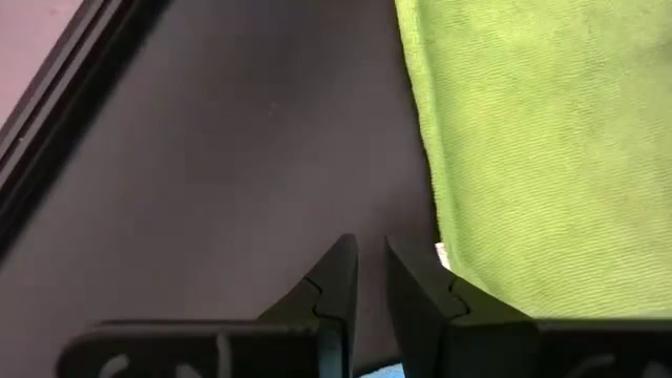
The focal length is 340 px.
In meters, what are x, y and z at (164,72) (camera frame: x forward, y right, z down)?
(0.251, -0.130, -0.089)

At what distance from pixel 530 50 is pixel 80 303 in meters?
0.348

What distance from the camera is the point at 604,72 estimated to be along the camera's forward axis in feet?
0.659

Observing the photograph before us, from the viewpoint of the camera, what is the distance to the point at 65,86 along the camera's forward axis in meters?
0.245

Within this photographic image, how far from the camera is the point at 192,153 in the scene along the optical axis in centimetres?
23.9

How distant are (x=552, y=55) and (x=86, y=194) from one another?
0.332 m

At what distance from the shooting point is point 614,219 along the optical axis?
7.53 inches

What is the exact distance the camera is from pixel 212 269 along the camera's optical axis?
226mm

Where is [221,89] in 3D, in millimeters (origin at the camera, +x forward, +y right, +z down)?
(241, -84, -73)

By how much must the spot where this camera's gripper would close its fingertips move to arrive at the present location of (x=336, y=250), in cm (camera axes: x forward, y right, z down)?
(-1.9, -1.1, -0.4)

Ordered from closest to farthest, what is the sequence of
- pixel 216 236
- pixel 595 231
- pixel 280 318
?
pixel 280 318
pixel 595 231
pixel 216 236

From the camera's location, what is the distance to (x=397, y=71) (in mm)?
221

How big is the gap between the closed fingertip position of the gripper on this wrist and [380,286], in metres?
0.106

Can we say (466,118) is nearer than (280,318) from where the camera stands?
No

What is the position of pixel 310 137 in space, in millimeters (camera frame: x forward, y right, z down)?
(226, -19, -37)

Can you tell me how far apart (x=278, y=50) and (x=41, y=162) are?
7.82 inches

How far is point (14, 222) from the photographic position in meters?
0.256

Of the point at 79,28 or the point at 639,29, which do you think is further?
the point at 79,28

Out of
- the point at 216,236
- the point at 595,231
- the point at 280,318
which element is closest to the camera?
the point at 280,318

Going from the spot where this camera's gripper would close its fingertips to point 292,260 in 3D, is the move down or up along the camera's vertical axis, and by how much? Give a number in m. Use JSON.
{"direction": "down", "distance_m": 0.025}

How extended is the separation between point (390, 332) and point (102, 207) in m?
0.220

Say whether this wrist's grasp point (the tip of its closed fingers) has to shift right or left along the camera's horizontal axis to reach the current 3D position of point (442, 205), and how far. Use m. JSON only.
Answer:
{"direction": "right", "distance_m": 0.052}

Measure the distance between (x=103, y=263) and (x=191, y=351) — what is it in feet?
0.844

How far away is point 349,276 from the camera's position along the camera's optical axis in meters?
0.076

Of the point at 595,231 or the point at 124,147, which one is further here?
the point at 124,147

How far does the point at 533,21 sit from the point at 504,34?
19 mm

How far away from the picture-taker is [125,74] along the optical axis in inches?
10.08
